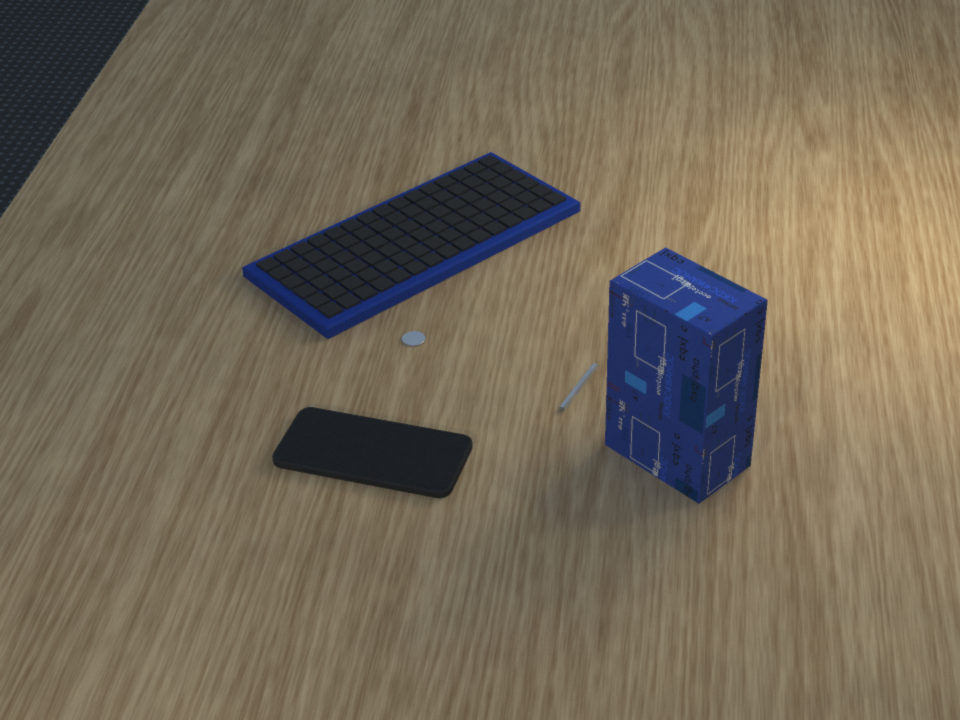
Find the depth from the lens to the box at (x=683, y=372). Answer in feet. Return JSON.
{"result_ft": 3.8}

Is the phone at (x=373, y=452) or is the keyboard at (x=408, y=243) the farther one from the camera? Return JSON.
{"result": "keyboard"}

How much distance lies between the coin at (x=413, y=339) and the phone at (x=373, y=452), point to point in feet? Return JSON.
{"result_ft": 0.5}

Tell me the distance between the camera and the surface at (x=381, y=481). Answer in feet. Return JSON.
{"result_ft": 4.0}

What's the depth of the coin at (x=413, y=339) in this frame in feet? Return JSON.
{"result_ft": 4.5}

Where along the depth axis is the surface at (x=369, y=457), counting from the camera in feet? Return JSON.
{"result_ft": 4.1}

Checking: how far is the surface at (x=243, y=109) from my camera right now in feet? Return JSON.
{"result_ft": 5.6}

